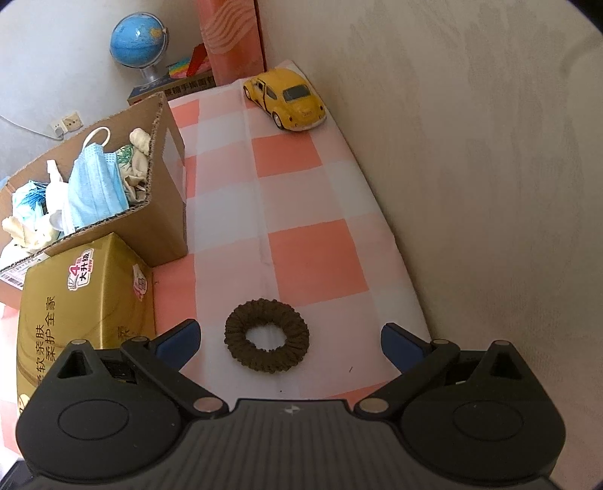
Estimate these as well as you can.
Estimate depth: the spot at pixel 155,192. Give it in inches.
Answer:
5.9 inches
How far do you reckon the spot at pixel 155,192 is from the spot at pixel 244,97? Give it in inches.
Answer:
8.2 inches
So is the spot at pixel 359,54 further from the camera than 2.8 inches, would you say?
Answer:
yes
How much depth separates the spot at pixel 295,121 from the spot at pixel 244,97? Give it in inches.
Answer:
2.1 inches
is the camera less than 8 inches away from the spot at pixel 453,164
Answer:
yes
